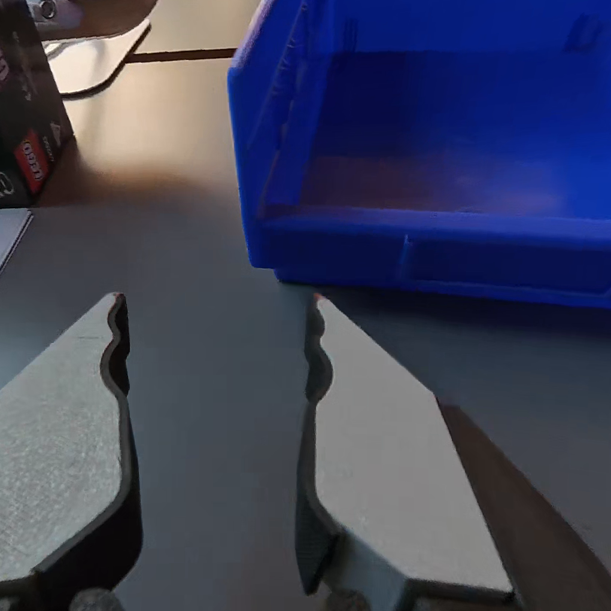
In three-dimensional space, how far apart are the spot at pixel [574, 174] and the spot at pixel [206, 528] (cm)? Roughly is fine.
It comes to 27 centimeters.
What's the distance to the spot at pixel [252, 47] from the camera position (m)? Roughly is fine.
Approximately 0.19 meters.
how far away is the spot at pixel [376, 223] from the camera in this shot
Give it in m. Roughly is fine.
Its depth is about 0.20 meters.
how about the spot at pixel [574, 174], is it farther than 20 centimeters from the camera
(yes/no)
Yes.
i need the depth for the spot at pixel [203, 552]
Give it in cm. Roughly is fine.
The spot at pixel [203, 552] sits about 16 centimeters away.
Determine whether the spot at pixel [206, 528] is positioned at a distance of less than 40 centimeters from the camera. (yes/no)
Yes.
